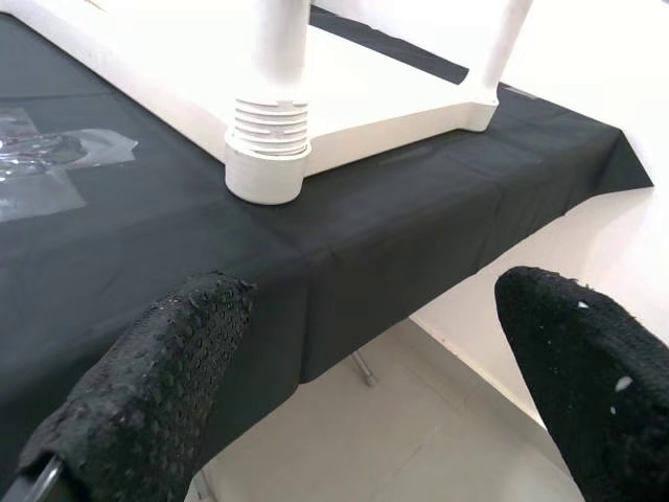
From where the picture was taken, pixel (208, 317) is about three inches away.
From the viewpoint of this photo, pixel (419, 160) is sixteen inches away.
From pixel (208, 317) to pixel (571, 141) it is twenty-four inches.
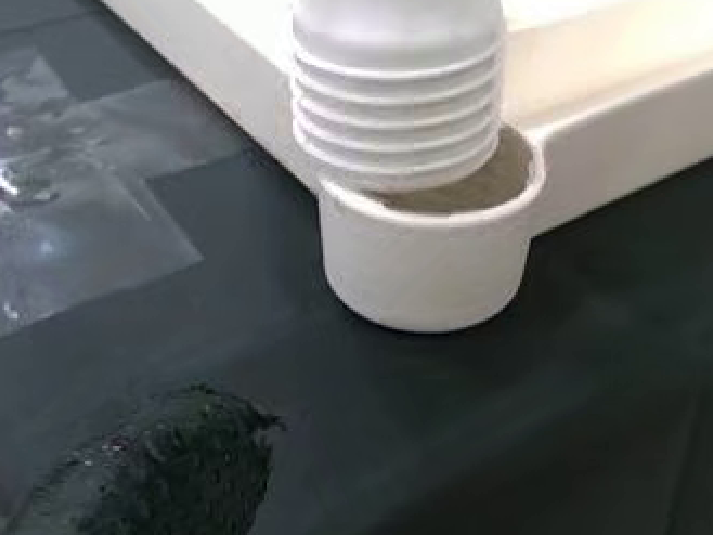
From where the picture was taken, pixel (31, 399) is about eight inches away.
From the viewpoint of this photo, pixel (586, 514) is nine inches away.
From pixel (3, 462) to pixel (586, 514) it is five inches.
